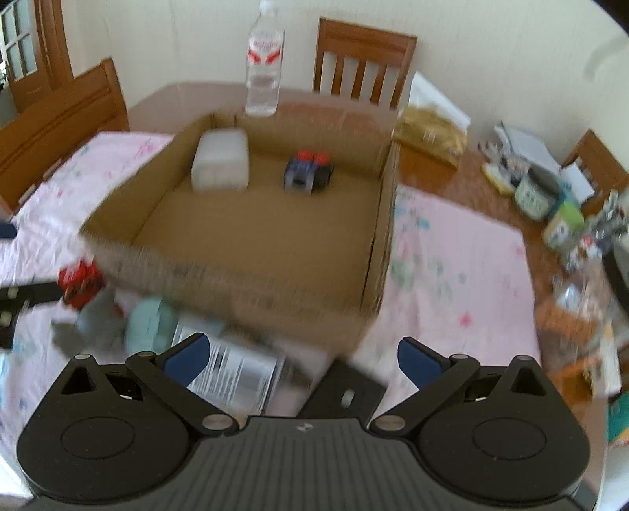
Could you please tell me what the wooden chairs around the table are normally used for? Sitting on.
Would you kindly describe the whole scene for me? A wooden dining table partly covered with a pale floral cloth holds an open box with a couple of small items inside, and more objects are gathered in front of it. Jars, papers and other household things crowd the right side, and wooden chairs stand around the table. Dark gripper parts are visible along the bottom of the view.
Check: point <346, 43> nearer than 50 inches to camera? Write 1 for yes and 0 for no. 1
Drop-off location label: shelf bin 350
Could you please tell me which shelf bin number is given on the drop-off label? The label gives shelf bin 350.
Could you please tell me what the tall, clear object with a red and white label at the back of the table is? It is a plastic bottle.
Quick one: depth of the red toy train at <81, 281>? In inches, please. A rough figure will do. It's 9 inches away.
